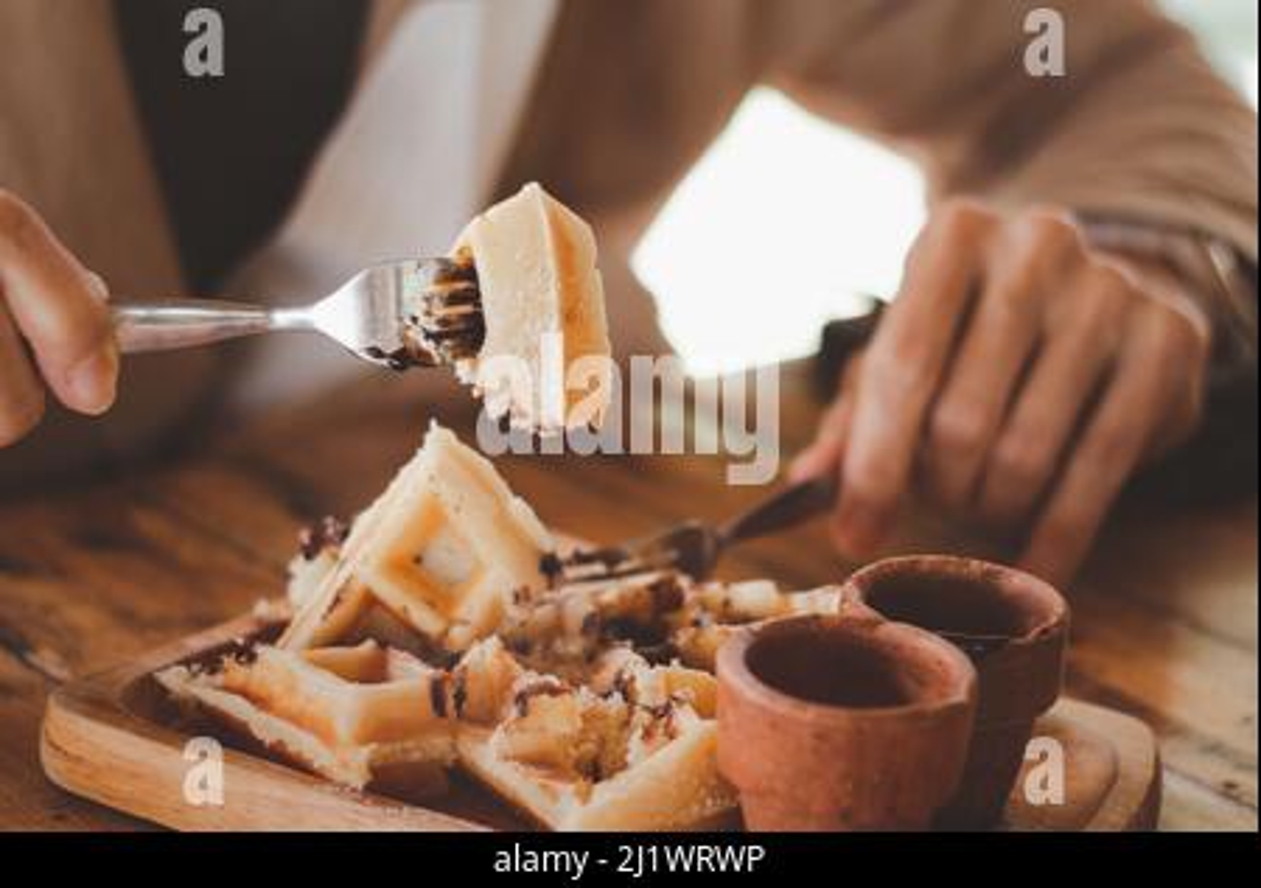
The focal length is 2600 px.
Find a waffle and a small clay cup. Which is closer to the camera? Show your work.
Waffle: at (488, 662), depth ≈ 67.7 cm
Small clay cup: at (996, 651), depth ≈ 60.3 cm
Depths: 60.3 < 67.7
Closer: small clay cup
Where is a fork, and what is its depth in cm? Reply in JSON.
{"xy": [346, 317], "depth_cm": 63.8}
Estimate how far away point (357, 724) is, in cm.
66.3
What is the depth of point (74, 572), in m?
0.89
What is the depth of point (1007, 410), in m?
0.95
